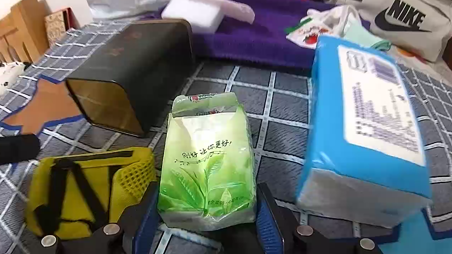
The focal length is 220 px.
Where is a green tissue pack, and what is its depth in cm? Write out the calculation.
Location: (206, 176)
Endpoints: (162, 165), (253, 159)
Apparent size = √((253 - 162)² + (165 - 159)²) = 91 px
Real size ≈ 5.1 cm
Distance = focal length × real size / apparent size = 220 × 5.1 / 91 = 12.3 cm
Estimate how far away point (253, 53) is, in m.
0.226
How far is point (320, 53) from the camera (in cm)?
16.2
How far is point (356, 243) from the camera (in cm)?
6.3
